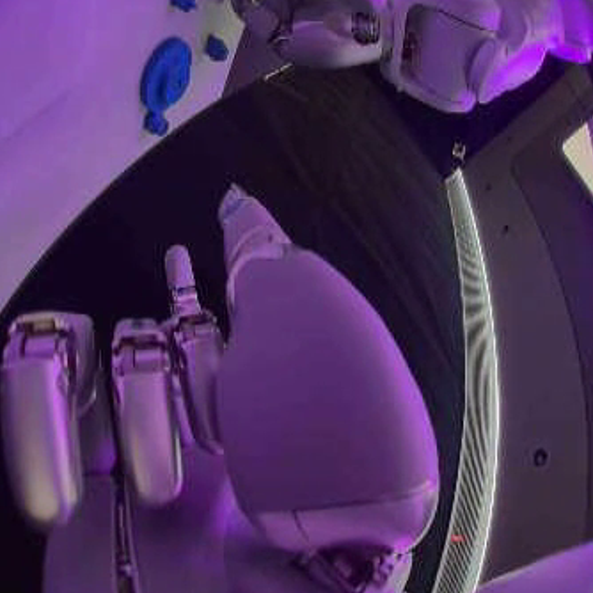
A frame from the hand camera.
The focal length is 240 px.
Along the camera's viewing axis, the spot at pixel (244, 43) is 25.8 centimeters out.
The distance from the camera to the spot at pixel (50, 247) comes out to 13.3 centimeters.
Measured from the camera, the spot at pixel (158, 77) is 14.5 centimeters away.
The direct distance between the spot at pixel (86, 91) and the spot at pixel (158, 77) works out to 6.8 centimeters.
The spot at pixel (414, 126) sits 211.0 centimeters from the camera.
Measured from the camera, the closer of the spot at pixel (86, 91) and the spot at pixel (164, 66) is the spot at pixel (86, 91).
Measured from the camera, the spot at pixel (75, 166) is 12.2 centimeters away.
